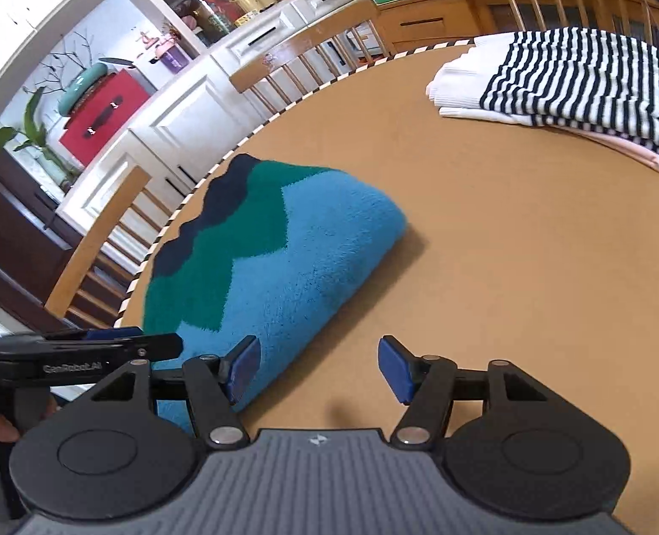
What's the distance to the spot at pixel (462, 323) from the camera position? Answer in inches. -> 7.3
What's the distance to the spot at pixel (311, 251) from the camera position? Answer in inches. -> 8.6
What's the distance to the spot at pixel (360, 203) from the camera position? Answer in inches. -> 8.6
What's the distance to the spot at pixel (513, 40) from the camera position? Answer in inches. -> 10.6
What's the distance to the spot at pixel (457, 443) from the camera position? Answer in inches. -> 2.0
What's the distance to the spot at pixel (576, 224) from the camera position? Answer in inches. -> 6.7
